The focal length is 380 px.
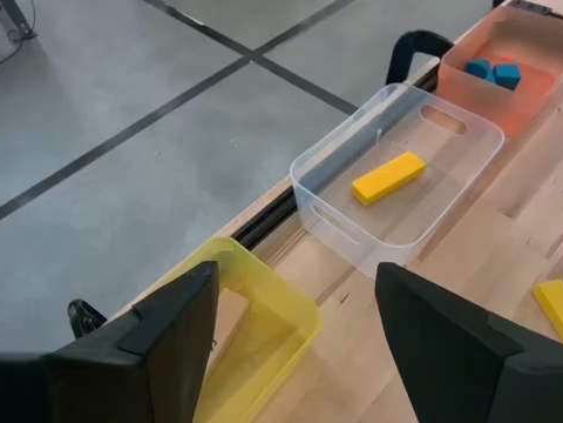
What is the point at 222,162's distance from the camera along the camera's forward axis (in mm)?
1683

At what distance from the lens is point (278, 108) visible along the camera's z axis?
73.90 inches

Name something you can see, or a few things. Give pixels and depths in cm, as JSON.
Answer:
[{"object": "orange tub", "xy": [515, 65], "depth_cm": 52.2}]

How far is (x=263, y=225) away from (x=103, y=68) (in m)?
2.20

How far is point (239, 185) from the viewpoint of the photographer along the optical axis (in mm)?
1598

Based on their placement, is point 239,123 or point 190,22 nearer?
point 239,123

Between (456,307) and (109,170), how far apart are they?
5.963 ft

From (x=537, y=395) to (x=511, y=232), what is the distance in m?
0.42

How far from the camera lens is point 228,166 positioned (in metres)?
1.67

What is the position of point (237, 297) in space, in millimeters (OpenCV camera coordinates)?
(-42, 83, 362)

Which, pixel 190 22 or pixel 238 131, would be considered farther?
pixel 190 22

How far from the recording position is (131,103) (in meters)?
1.97

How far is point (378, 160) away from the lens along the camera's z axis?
0.48m

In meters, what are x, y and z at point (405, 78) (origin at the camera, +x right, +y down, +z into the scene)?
(0.202, -0.218, 0.627)

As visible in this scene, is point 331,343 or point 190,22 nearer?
point 331,343

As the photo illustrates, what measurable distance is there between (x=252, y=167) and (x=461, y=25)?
155.8 centimetres

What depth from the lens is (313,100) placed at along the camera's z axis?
6.227 ft

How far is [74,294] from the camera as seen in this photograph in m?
1.34
